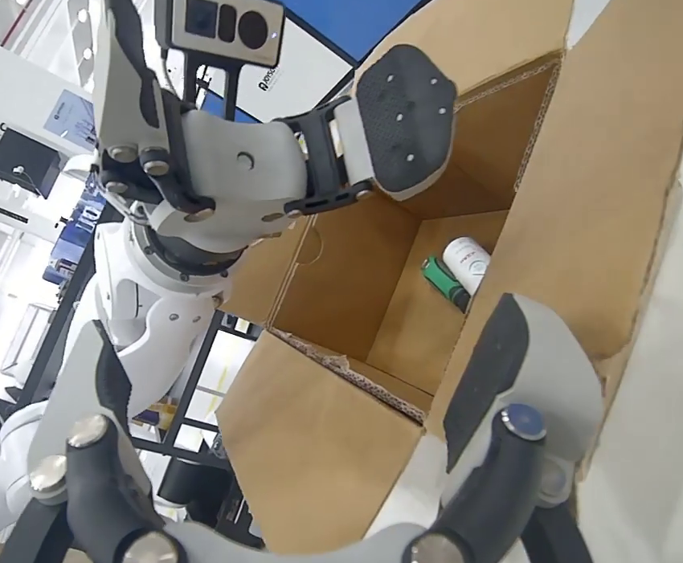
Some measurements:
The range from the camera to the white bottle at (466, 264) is 39 cm.
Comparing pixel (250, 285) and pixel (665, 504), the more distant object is pixel (250, 285).
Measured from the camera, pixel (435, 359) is 45 cm away.
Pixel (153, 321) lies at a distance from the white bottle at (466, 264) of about 29 cm.
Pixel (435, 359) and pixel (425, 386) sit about 3 cm from each other.
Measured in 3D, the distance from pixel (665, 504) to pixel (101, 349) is 33 cm.
